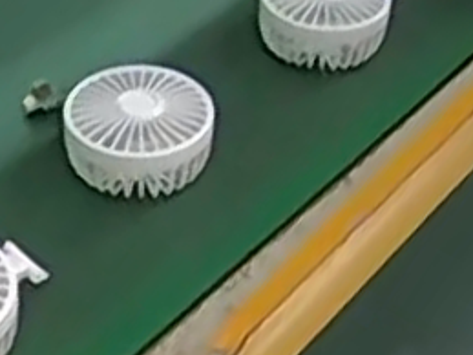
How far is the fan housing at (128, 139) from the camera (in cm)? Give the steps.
Edge pixels: (62, 131), (214, 131)
True size ≈ 9.1 cm
Size in the image = 214 - 62 = 152 px
Focal length ≈ 1250 px
Depth = focal length * true size / size in the image = 1250 * 9.1 / 152 = 74.8 cm
